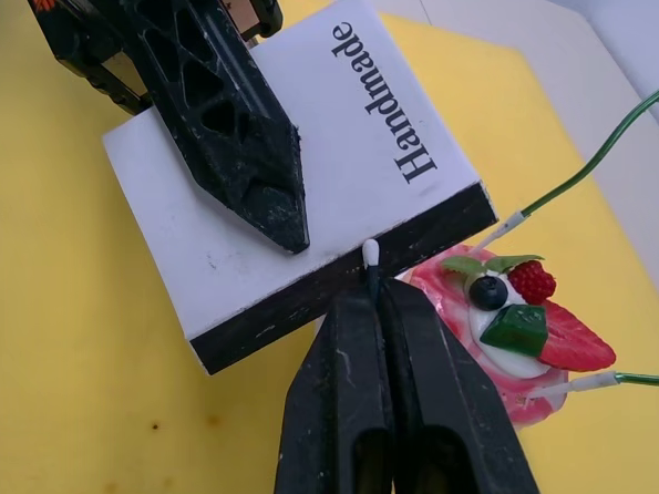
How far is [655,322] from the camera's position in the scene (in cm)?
33.9

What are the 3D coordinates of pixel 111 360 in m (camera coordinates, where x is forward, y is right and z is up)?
(0.177, -0.089, -0.046)

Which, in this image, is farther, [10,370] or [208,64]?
[10,370]

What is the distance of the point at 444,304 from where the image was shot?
6.75 inches

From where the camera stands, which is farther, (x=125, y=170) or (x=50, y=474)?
(x=50, y=474)

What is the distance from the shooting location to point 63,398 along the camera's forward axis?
16.4 centimetres

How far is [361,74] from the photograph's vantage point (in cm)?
11.3

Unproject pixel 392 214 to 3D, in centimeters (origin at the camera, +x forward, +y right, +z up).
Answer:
(10.3, 1.5, 0.8)

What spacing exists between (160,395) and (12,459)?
5.0cm

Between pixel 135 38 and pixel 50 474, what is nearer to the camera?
pixel 135 38

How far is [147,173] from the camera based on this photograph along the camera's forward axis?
11.5 centimetres

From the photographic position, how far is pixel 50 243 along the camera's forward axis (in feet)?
0.62

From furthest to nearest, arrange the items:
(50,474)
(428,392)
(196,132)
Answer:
1. (50,474)
2. (196,132)
3. (428,392)

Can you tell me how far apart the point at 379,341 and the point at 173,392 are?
0.14 m

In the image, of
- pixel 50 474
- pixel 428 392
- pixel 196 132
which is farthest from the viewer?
pixel 50 474

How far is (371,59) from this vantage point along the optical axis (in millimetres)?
114

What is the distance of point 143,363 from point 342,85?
5.47 inches

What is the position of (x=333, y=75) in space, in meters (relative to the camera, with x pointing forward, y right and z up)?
(0.114, 0.001, 0.045)

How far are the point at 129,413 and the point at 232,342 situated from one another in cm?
9.3

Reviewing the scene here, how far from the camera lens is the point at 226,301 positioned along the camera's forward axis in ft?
0.35

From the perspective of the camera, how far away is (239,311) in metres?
0.10

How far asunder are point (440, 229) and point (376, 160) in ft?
0.08

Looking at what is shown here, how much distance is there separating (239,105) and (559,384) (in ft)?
0.49
